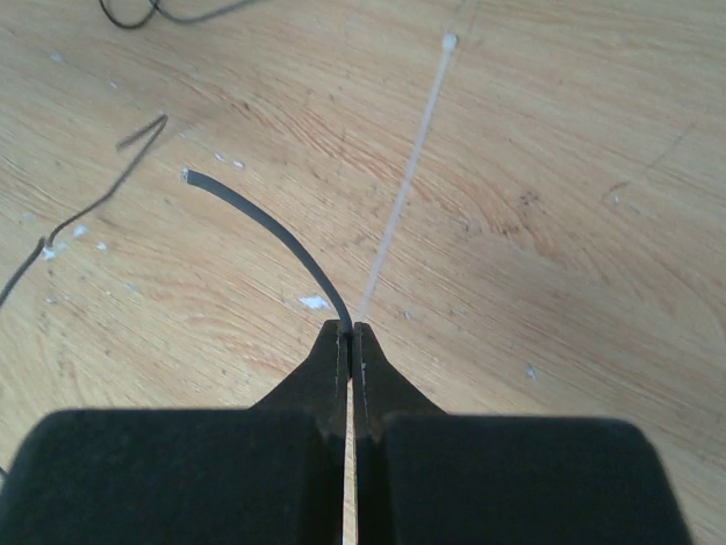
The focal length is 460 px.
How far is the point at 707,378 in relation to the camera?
20.7 centimetres

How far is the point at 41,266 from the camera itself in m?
0.318

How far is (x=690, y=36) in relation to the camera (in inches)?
9.55

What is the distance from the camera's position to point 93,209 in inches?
12.49

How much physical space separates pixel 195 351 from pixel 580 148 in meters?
0.248

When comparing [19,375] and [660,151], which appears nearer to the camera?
[660,151]

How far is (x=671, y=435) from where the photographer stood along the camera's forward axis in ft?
0.676

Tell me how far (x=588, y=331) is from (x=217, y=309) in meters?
0.207

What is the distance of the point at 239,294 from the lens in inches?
10.84

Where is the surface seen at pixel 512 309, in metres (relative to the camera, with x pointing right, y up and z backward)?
(0.077, -0.019, -0.235)

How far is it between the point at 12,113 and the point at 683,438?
0.493 m

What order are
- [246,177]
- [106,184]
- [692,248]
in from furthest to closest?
[106,184], [246,177], [692,248]

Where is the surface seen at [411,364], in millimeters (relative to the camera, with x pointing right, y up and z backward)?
(26, -49, -242)

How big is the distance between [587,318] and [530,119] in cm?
11.4

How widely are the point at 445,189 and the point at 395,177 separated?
30 millimetres

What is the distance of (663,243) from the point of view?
224 millimetres

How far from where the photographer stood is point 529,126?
0.835ft

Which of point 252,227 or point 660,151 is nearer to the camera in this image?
point 660,151

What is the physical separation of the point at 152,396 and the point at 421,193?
0.661ft

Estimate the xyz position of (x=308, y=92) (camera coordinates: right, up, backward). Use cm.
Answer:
(-3.5, 11.6, -29.5)

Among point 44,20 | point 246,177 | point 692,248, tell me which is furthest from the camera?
point 44,20

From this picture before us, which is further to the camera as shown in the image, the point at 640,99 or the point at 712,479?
the point at 640,99

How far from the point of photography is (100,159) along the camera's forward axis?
1.068ft
